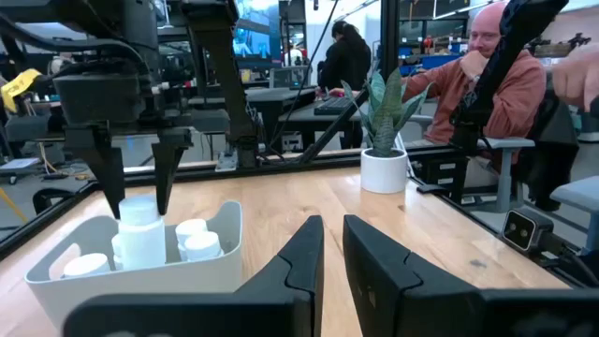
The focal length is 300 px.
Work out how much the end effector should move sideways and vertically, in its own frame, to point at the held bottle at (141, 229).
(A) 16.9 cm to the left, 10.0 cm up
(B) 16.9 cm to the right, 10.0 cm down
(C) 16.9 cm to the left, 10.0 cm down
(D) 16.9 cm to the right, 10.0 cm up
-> C
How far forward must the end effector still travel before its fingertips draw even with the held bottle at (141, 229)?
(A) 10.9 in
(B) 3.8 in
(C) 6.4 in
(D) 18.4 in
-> C
